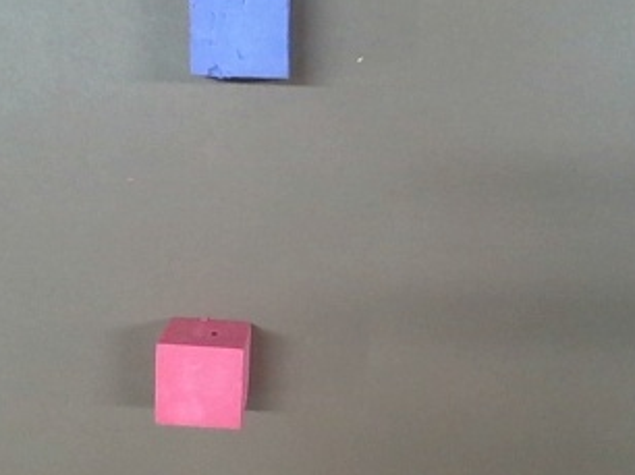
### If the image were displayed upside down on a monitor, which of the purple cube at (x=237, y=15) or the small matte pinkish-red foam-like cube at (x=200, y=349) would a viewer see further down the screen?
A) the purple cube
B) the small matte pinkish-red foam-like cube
A

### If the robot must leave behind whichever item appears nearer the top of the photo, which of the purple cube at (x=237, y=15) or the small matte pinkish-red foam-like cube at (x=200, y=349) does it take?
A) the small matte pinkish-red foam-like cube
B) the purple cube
A

